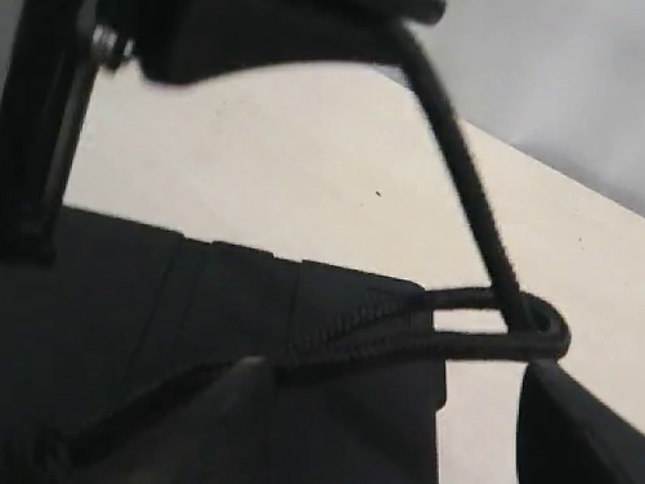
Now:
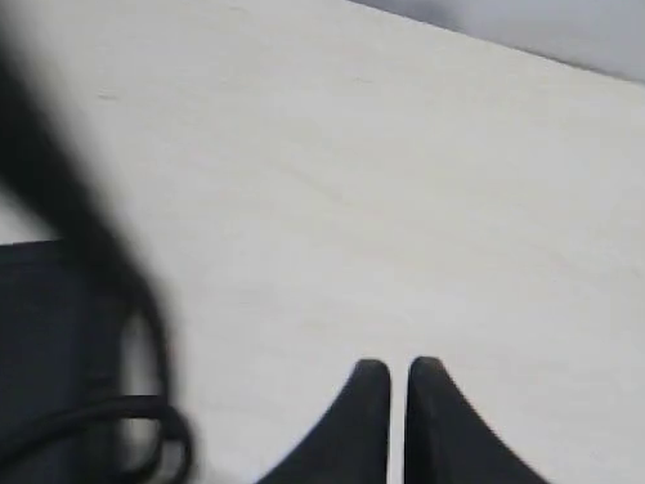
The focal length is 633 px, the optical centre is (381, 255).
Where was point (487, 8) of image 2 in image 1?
out of view
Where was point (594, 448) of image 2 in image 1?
out of view
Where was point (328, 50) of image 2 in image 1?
[547, 206]
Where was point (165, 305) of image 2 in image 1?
hidden
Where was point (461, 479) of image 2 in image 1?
on the gripper
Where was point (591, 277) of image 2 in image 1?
out of view
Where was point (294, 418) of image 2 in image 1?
out of view
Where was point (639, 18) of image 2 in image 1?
out of view
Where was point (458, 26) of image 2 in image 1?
out of view
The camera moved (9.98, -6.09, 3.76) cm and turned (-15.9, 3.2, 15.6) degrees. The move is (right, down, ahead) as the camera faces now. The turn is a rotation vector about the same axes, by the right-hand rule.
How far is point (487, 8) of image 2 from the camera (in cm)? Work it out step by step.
In image 1: out of view, so can't triangulate
Estimated depth ~ 42.8 cm
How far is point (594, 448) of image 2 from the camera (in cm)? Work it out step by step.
In image 1: out of view, so can't triangulate
Estimated depth ~ 28.4 cm
